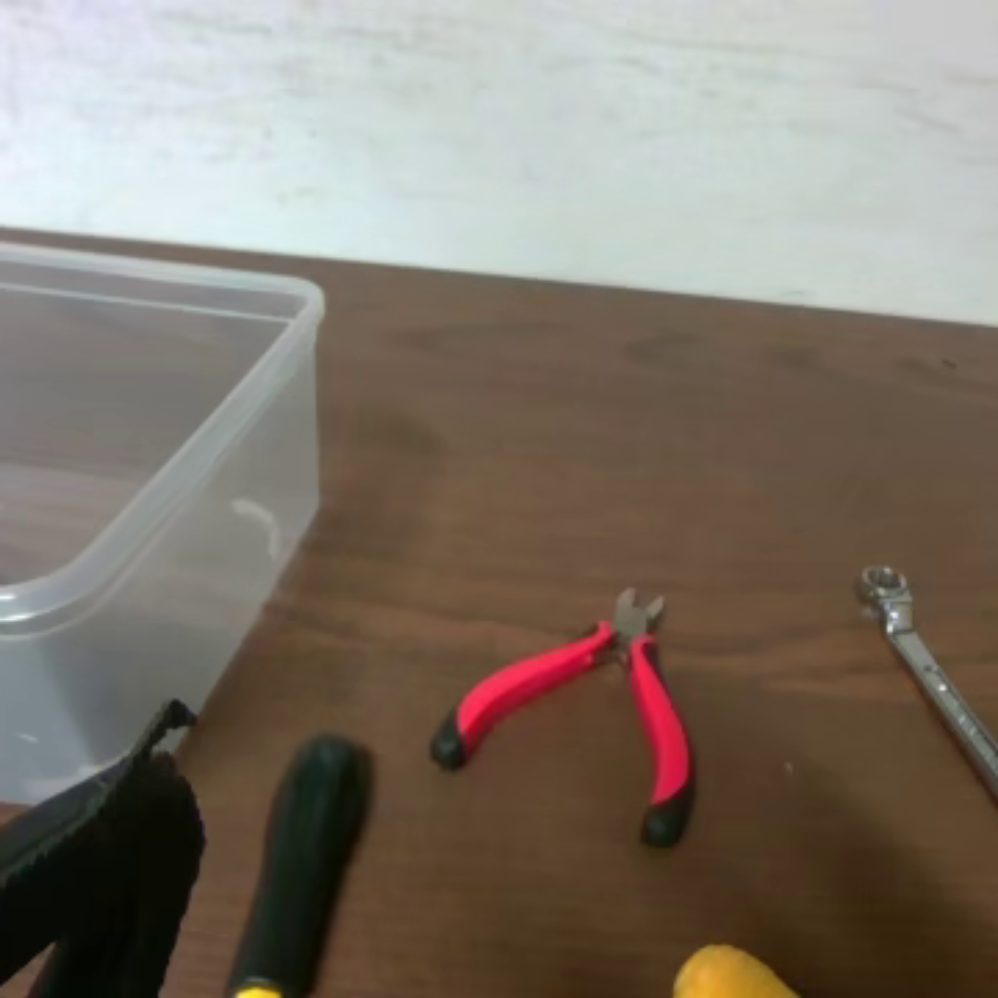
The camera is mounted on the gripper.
After mirroring the image left-to-right, would the wrench at (882, 586) sit to the right or left of the black-handled screwdriver at (314, 813)? Left
If the black-handled screwdriver at (314, 813) tows the wrench at (882, 586) behind it, which way is the pair heading in the image, right or left? Left
Where, right or left, would the container at (31, 411) be in a left-right mirrored copy of the picture? Right
Suppose a depth sensor read the black-handled screwdriver at (314, 813) as exactly as far away as the wrench at (882, 586), and the reading for the wrench at (882, 586) was accurate. Was the reading for the black-handled screwdriver at (314, 813) too low or too high? Too high
